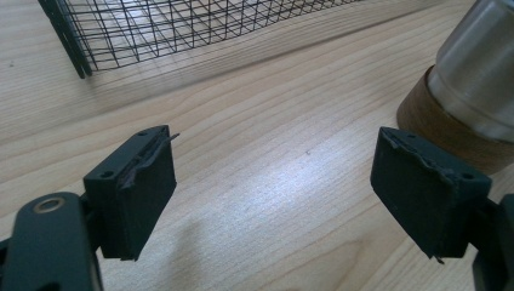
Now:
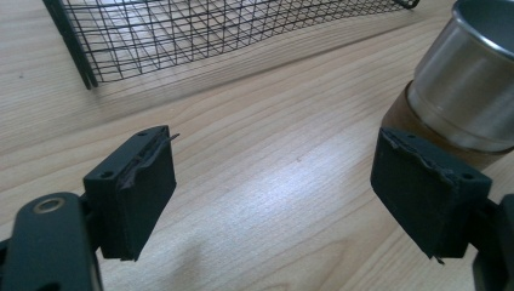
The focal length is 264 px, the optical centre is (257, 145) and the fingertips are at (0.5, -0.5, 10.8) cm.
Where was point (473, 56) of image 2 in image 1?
[510, 32]
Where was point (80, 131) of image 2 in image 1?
[73, 123]
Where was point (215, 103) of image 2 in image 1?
[217, 93]
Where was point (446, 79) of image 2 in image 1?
[476, 61]
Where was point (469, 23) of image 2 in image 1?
out of view
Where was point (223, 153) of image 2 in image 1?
[226, 146]
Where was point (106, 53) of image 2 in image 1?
[101, 41]
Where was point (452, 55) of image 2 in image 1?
[485, 33]
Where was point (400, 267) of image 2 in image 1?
[421, 271]
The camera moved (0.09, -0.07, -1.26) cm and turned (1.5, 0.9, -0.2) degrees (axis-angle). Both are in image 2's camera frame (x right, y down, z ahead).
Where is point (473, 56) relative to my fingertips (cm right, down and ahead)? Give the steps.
Same point in image 1: (510, 32)
Lens distortion: small
Corrected for the turn = (510, 32) rotated by (-1.5, -0.9, 0.2) degrees = (500, 43)
Shift in x = 500 − 473 = 27 px
Pixels from centre = 500 − 257 = 243 px
Depth = (focal length × move right − pixels from centre × move ahead) ÷ shift = (264 × 0.09 − 243 × (-1.26)) ÷ 27 = (23.76 − (-306.18)) ÷ 27 = 329.94 ÷ 27 = 12.2 cm
Right of the camera = (x − centre x) × depth ÷ focal length = (473 − 257) × 12.2 ÷ 264 = 10.0 cm
Down from the camera = (y − centre y) × depth ÷ focal length = (56 − 145) × 12.2 ÷ 264 = -4.1 cm
From the fingertips = (right, down, depth) − fingertips = (10.0, -4.1, 12.2) − (0.5, -0.5, 10.8) = (9.5, -3.6, 1.4) cm
Between the fingers? no
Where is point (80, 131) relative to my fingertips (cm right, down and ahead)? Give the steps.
Same point in image 1: (73, 123)
Lens distortion: small
Corrected for the turn = (73, 123) rotated by (-1.5, -0.9, 0.2) degrees = (67, 129)
Shift in x = 67 − 80 = -13 px
Pixels from centre = 67 − 257 = -190 px
Depth = (focal length × move right − pixels from centre × move ahead) ÷ shift = (264 × 0.09 − (-190) × (-1.26)) ÷ (-13) = (23.76 − 239.4) ÷ (-13) = -215.64 ÷ (-13) = 16.6 cm
Right of the camera = (x − centre x) × depth ÷ focal length = (80 − 257) × 16.6 ÷ 264 = -11.1 cm
Down from the camera = (y − centre y) × depth ÷ focal length = (131 − 145) × 16.6 ÷ 264 = -0.9 cm
From the fingertips = (right, down, depth) − fingertips = (-11.1, -0.9, 16.6) − (0.5, -0.5, 10.8) = (-11.6, -0.4, 5.8) cm
Between the fingers? no
